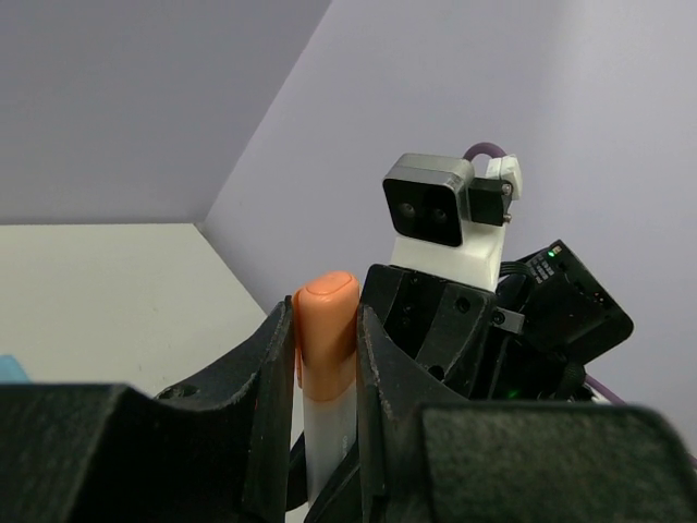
Prompt: Between the point at (74, 130) and the point at (260, 75), which is nearer the lens?
Response: Should be the point at (74, 130).

Prompt: From where this photo was taken, how far away is the point at (69, 278)?
Response: Looks like 62.5cm.

Prompt: Compute the norm of the vector from the point at (74, 130) to the point at (162, 342).
Response: approx 33.1cm

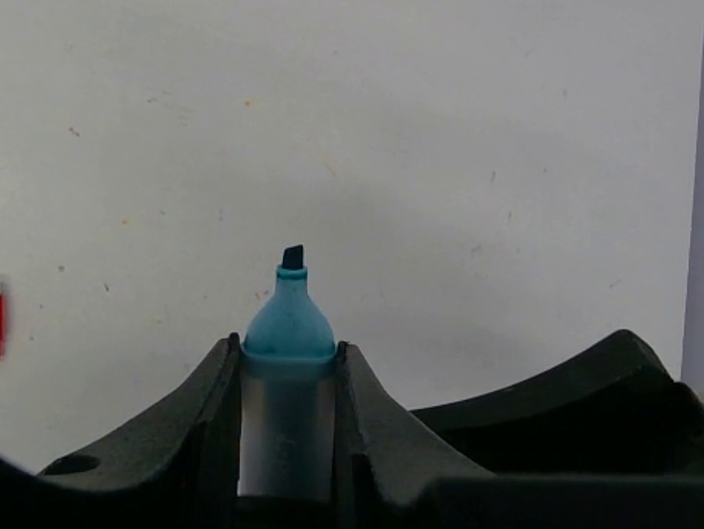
Prompt: Between the point at (5, 296) and the point at (435, 43), which is nearer the lens?
Response: Should be the point at (5, 296).

Prompt: From where this photo was taken, how far away is the point at (49, 449)?
Response: Looks like 31.3cm.

Prompt: Compute the norm of the vector from the point at (435, 43) to the point at (400, 196).
Response: approx 12.3cm

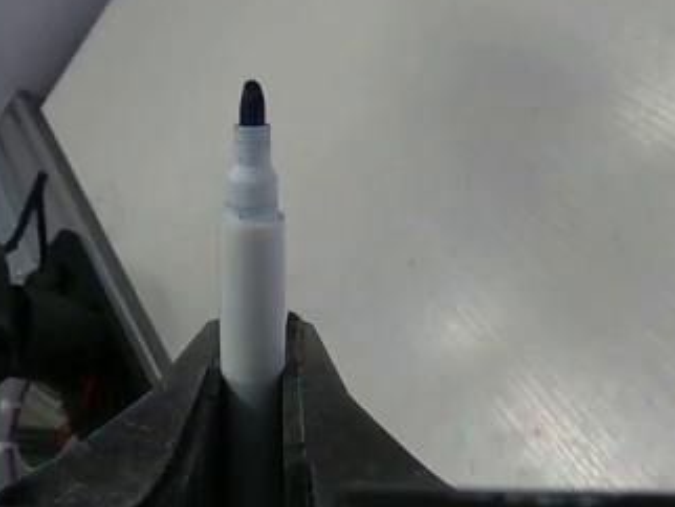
Prompt: Between the point at (256, 336) and the point at (53, 407), which is nearer the lens?
Response: Should be the point at (256, 336).

Prompt: From where this photo was taken, how far away is the point at (223, 47)?
Response: Looks like 58.3cm.

Prompt: Compute the norm of the vector from the point at (162, 269) to the point at (294, 109).
Response: approx 14.5cm

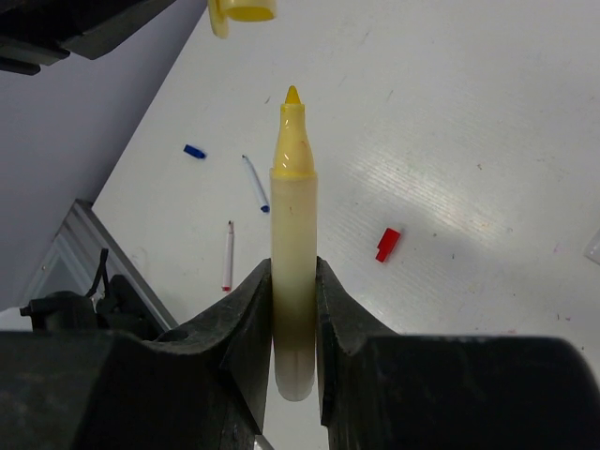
Prompt: Between the point at (487, 82) and the point at (560, 277), which is nearer the lens?
Response: Should be the point at (560, 277).

Prompt: From where this photo was taken, how far away is the point at (564, 98)?
Response: Looks like 32.0cm.

Prompt: Compute the norm of the vector from the point at (61, 203) to the point at (389, 60).
Response: approx 58.8cm

